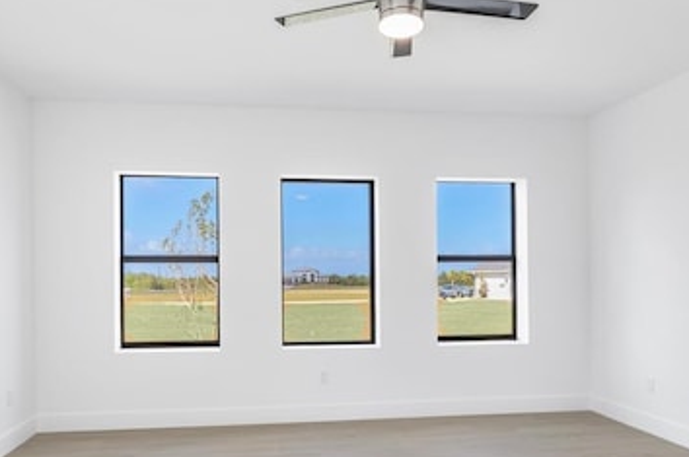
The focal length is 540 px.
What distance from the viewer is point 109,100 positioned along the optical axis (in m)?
4.31

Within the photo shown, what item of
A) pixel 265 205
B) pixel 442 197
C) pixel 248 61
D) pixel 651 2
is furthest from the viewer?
pixel 442 197

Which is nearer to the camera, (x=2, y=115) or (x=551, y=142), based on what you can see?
(x=2, y=115)

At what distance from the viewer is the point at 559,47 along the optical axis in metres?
3.54

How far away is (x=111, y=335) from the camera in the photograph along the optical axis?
4.15 metres

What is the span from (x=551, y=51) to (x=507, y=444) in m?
2.66

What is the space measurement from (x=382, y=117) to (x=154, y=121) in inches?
74.0

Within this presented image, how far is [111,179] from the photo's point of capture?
427 cm

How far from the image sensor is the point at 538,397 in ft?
15.5

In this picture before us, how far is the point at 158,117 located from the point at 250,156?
0.79 meters

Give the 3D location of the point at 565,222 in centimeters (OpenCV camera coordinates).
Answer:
(195, -3, 494)

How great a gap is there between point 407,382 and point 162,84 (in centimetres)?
306

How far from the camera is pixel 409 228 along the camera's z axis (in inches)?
184

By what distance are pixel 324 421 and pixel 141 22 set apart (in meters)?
3.18

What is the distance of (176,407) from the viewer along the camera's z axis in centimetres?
420

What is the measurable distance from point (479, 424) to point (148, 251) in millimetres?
3058

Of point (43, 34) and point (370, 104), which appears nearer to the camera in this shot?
point (43, 34)

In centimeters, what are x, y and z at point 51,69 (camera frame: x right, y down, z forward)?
(-197, -106, 366)

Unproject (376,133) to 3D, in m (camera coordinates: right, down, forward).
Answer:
(0.26, -0.79, 4.72)

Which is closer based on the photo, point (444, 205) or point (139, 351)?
point (139, 351)

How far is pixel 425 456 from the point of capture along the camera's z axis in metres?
3.53

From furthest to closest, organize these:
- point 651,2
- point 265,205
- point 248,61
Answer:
point 265,205, point 248,61, point 651,2

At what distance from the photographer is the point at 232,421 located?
4263mm
